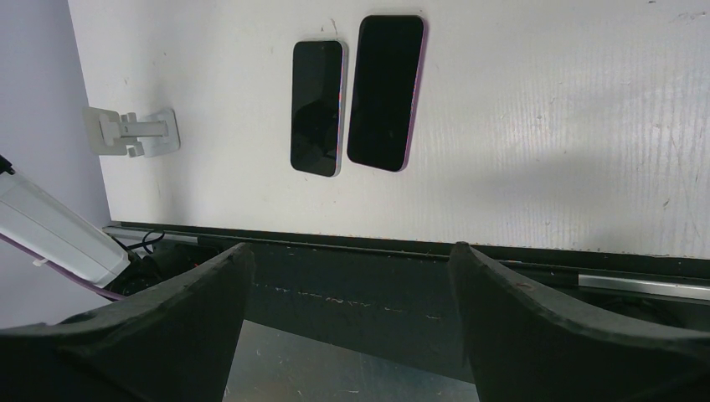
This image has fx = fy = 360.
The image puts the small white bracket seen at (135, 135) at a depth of 52.0 centimetres.
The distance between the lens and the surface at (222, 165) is 52.6 centimetres.
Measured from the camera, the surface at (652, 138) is 26.0 centimetres away.
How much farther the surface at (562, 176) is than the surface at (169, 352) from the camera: 21.2 centimetres.
